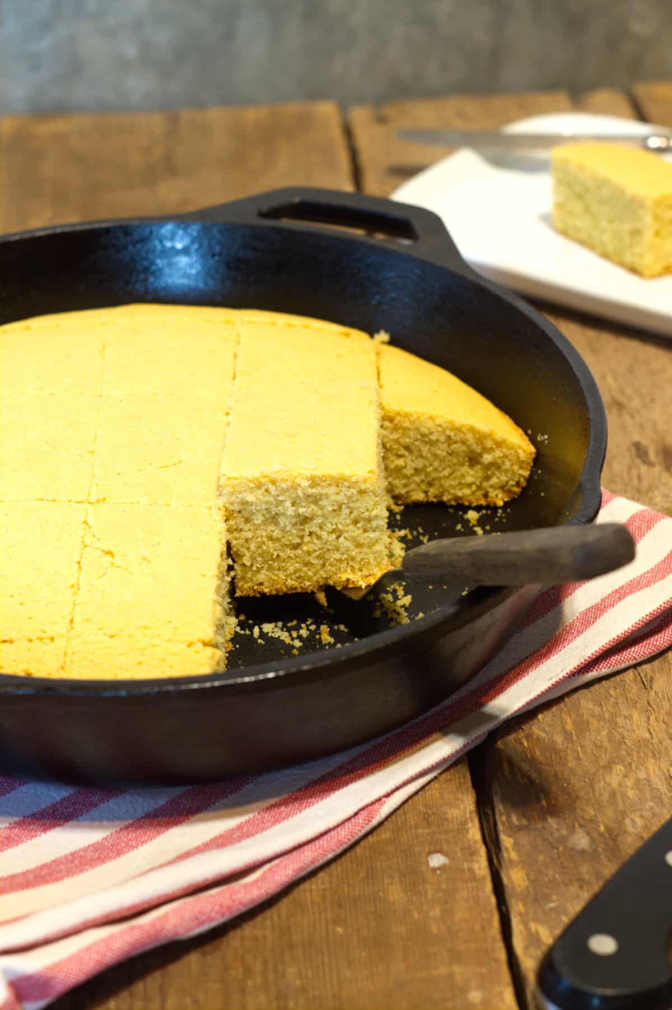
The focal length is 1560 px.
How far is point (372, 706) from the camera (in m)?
0.499
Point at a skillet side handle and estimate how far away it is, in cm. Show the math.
Position in the image: (347, 217)
Edge pixels: (182, 215), (452, 240)
Size in the image = √((452 − 182)² + (240 − 215)²) = 271 px
True size ≈ 11.5 cm
Depth = focal length × true size / size in the image = 1560 × 11.5 / 271 = 66.2 cm
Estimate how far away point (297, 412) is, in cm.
60.0
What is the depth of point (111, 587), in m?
0.537
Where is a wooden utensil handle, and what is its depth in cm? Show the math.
Position in the image: (526, 555)
Edge pixels: (402, 563), (633, 548)
Size in the image = √((633 − 402)² + (563 − 548)²) = 231 px
True size ≈ 6.8 cm
Depth = focal length × true size / size in the image = 1560 × 6.8 / 231 = 45.9 cm
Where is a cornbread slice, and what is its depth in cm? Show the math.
Position in the image: (303, 461)
Edge pixels: (303, 327), (305, 590)
Size in the image = √((305 − 303)² + (590 − 327)²) = 263 px
True size ≈ 10.0 cm
Depth = focal length × true size / size in the image = 1560 × 10.0 / 263 = 59.3 cm
